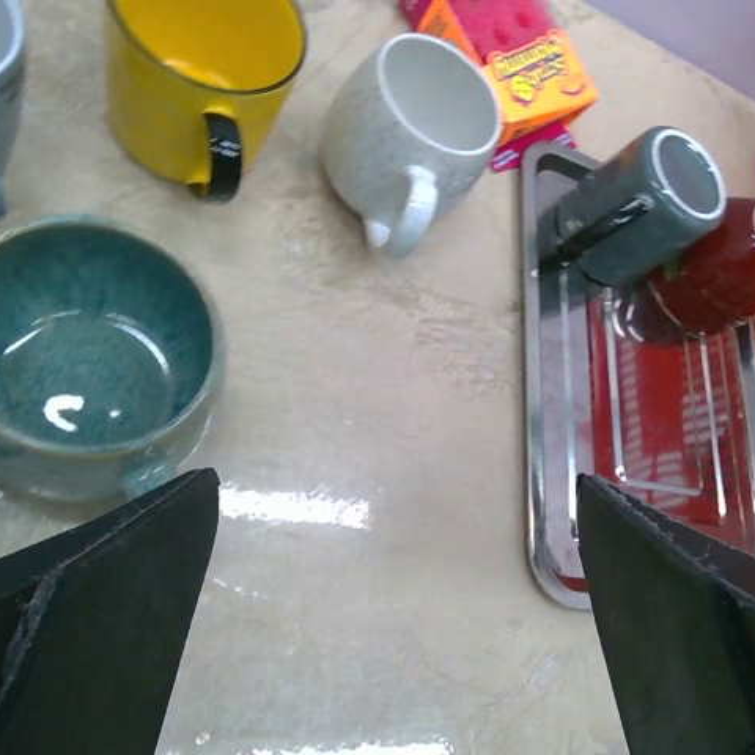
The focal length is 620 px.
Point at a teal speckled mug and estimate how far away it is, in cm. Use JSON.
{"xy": [74, 368], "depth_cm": 27.7}
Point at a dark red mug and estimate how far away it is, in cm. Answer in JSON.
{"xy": [730, 274], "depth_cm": 46.4}
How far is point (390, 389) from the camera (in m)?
0.364
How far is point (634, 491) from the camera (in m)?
0.434
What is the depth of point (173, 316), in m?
0.279
